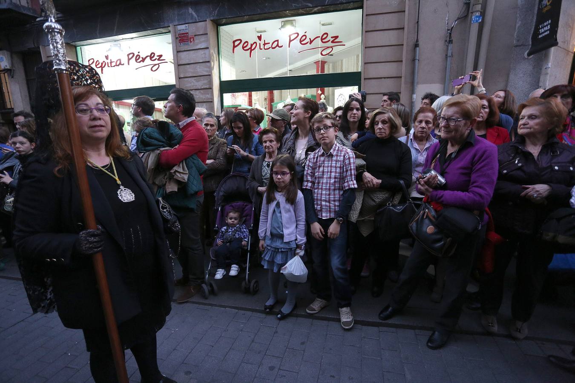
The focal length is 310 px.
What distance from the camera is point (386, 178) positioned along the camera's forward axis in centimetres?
339

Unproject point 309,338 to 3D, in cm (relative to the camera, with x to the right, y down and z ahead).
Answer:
(21, 143, 301)

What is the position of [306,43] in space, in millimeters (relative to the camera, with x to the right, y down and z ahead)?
(534, -4078, 8516)

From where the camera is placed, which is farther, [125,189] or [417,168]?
[417,168]

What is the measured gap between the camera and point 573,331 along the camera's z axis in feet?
10.0

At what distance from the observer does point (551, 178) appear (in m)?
2.61

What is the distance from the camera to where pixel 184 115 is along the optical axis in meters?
3.49

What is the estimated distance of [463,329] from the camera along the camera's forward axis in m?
3.08

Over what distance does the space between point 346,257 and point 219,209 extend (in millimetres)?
1904

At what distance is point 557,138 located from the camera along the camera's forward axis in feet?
9.02

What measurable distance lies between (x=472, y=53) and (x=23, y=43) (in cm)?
1390

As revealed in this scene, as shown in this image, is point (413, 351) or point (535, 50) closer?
point (413, 351)

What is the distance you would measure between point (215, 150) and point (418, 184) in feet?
10.1

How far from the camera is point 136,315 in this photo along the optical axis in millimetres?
1999

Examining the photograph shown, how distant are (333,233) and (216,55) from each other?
7.71 meters

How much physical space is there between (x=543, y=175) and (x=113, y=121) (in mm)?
3354

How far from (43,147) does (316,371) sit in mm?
2487

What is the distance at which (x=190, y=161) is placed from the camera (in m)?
3.50

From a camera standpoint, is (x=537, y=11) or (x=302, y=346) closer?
(x=302, y=346)

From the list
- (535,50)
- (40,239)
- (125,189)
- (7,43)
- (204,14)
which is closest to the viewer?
(40,239)

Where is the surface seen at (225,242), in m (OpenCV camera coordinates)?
(-0.82, 0.68, 4.11)

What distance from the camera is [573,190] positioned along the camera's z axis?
249cm

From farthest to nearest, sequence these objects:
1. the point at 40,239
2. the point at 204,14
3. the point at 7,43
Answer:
the point at 7,43 > the point at 204,14 > the point at 40,239
